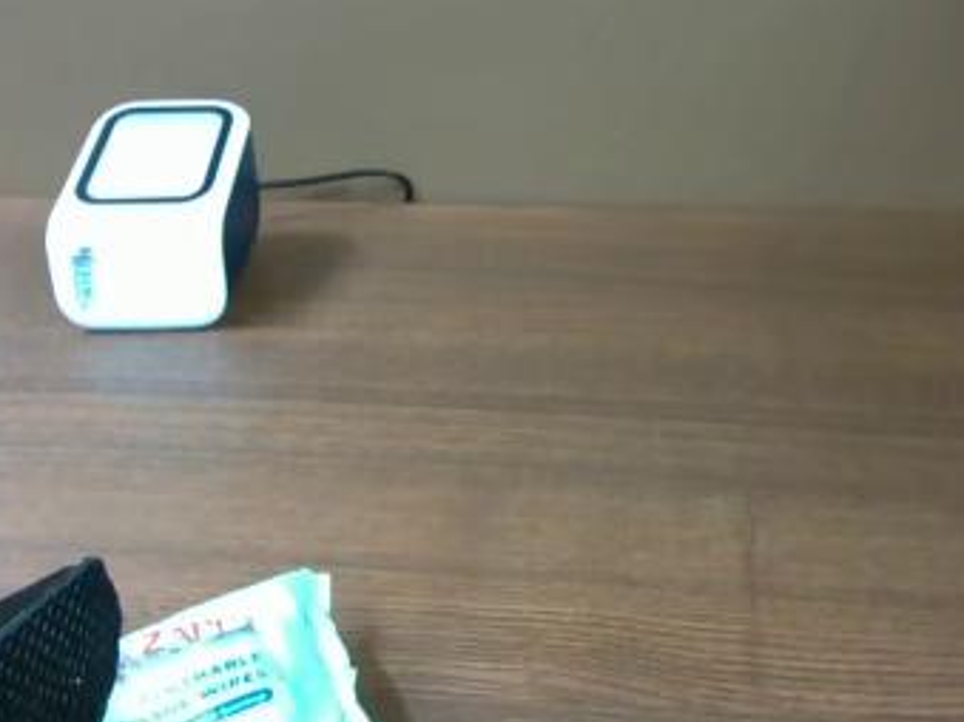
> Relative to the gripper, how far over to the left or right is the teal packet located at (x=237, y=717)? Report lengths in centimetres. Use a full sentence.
Centering the tool tip on the teal packet located at (x=237, y=717) calls for a sideways translation of 8.7 centimetres left.
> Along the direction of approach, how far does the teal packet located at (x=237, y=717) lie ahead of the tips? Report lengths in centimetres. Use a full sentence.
Projected onto the approach axis, the distance from the fingertips to the teal packet located at (x=237, y=717) comes to 10.2 centimetres.
